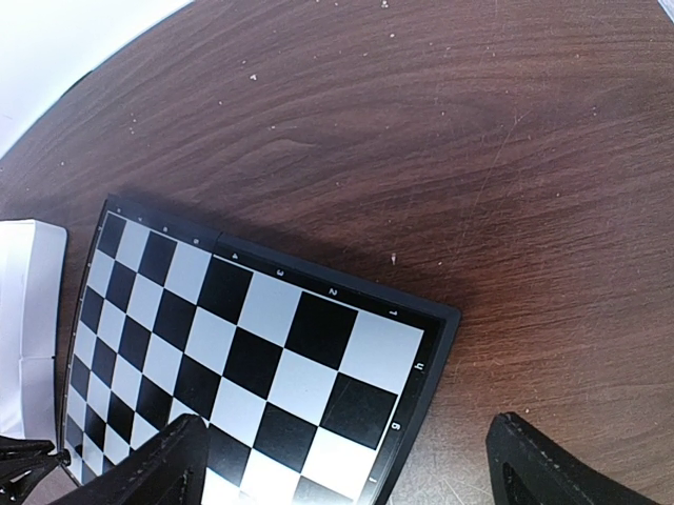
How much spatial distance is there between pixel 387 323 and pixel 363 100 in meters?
0.14

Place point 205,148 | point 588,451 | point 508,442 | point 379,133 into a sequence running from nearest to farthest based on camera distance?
point 508,442 → point 588,451 → point 379,133 → point 205,148

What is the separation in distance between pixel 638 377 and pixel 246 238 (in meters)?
0.24

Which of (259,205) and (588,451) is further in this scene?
(259,205)

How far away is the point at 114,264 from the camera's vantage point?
0.770ft

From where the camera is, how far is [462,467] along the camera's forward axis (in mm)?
155

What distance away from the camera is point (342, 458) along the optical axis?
0.520ft

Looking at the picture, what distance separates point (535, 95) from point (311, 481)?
24.9 cm

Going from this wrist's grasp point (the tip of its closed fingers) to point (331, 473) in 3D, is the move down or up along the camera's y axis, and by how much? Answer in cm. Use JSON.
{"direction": "down", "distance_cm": 6.0}

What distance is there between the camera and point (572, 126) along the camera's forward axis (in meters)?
0.17

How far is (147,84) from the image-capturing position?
290 mm

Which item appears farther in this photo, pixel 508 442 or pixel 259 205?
pixel 259 205

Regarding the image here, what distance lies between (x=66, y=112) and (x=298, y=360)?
0.46m

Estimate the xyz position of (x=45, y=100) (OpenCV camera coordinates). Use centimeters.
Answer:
(-47.1, -23.8, 39.6)

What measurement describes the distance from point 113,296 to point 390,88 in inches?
9.60

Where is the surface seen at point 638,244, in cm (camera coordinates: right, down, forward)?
(15.7, -0.3, 14.4)

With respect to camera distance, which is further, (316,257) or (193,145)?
(193,145)

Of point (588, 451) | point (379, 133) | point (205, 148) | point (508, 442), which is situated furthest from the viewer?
point (205, 148)

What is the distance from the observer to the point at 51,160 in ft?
1.12

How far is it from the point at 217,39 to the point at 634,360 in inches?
15.07

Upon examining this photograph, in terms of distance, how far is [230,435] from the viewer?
0.590 ft

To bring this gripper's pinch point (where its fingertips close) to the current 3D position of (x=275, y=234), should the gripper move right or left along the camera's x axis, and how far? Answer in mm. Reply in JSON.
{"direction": "left", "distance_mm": 42}

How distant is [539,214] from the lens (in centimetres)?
16.6

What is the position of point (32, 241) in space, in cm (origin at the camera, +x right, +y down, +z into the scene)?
(-29.9, -0.8, 25.4)

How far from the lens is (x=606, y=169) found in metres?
0.16

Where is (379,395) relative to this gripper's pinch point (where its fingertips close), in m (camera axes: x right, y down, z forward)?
(0.016, 0.014, 0.068)

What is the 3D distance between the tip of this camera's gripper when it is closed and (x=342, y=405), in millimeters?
75
